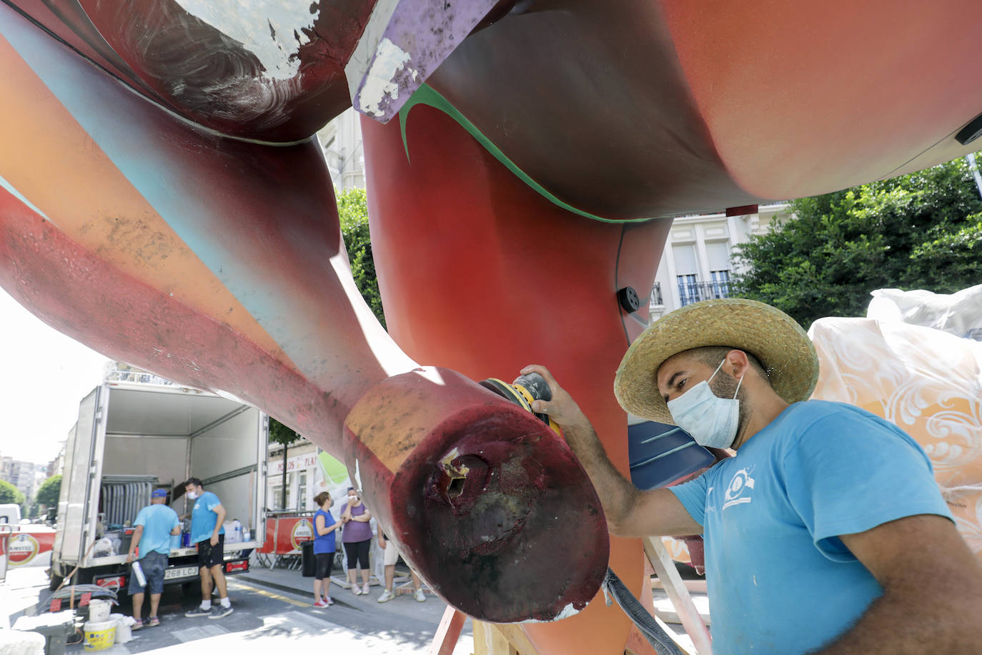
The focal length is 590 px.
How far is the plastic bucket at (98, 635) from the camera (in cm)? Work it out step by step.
Opposite edges: (84, 635), (115, 635)
Real span ~ 25.3 cm
Span in the image = 115 - 84 = 31 px
Distance from the camera = focal length * real span / span in the image = 590 * 25.3 / 31 = 481.5 cm
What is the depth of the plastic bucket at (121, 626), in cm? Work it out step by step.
Opposite edges: (120, 613), (120, 643)
Real span ~ 26.1 cm
Span in the image = 643 - 613 = 30 px
Distance from the camera = focal length * real span / span in the image = 590 * 26.1 / 30 = 513.3 cm
